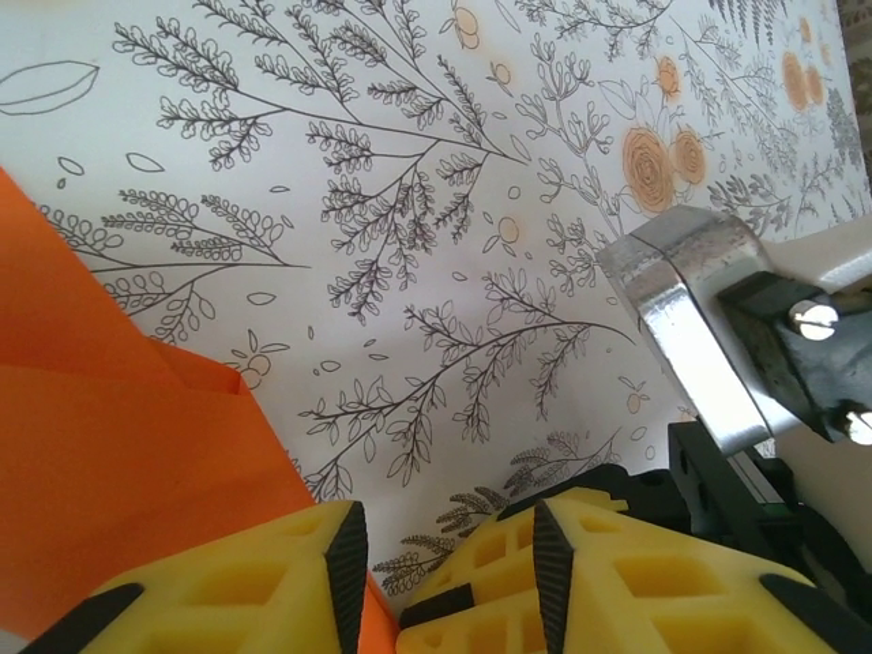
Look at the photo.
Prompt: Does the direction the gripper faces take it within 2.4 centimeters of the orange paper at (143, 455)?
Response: nope

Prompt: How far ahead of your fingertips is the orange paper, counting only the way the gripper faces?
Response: approximately 0.5 centimeters

